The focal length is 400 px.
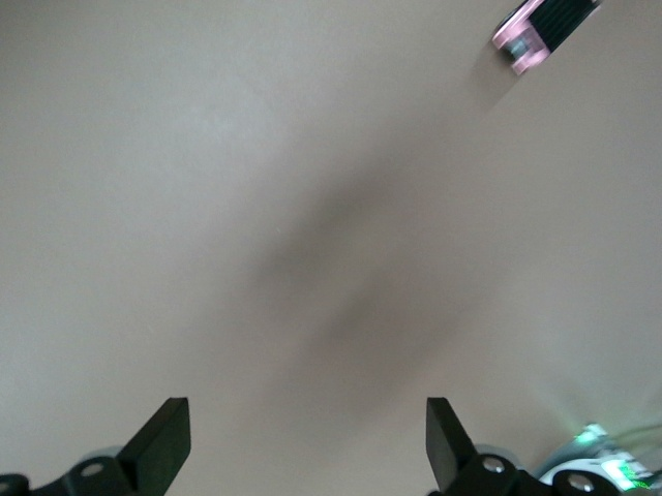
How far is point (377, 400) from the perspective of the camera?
51.6 cm

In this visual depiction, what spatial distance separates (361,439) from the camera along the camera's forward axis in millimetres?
529

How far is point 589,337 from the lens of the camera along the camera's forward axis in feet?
1.781

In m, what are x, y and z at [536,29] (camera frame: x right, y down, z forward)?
(0.207, -0.229, 0.407)

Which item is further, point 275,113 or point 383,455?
point 383,455

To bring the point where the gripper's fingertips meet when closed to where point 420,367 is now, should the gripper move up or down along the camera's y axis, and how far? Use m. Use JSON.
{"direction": "down", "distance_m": 0.085}

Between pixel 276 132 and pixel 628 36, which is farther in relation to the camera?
pixel 628 36

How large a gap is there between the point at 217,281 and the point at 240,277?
2.5 centimetres

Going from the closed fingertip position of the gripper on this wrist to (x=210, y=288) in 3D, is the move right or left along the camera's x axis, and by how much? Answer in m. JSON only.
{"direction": "left", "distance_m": 0.127}

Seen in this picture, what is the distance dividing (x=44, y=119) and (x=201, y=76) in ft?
0.500

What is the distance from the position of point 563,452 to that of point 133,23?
2.510ft

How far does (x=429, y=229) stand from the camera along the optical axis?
0.467 meters

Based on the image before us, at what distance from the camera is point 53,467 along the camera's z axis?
1.546 feet

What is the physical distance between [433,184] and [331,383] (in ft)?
0.891

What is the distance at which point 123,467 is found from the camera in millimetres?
110

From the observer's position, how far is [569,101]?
0.453 m

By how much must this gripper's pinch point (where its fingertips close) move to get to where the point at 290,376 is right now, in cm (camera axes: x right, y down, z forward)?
(-4.3, 8.9, 32.4)

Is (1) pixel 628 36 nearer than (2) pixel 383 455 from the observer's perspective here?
Yes

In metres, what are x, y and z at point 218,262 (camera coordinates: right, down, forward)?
(-0.126, 0.011, 0.439)

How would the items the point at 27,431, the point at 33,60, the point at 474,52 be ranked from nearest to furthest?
the point at 33,60 → the point at 474,52 → the point at 27,431

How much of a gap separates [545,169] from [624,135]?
0.346 feet

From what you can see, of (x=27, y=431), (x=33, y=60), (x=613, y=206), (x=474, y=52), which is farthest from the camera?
(x=613, y=206)

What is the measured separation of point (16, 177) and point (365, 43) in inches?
14.52

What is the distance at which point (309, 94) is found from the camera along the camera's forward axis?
409mm

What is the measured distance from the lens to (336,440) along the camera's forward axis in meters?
0.523

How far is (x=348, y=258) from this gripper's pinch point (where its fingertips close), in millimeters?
302

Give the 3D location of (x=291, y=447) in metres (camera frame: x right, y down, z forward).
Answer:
(-0.056, 0.253, 0.515)
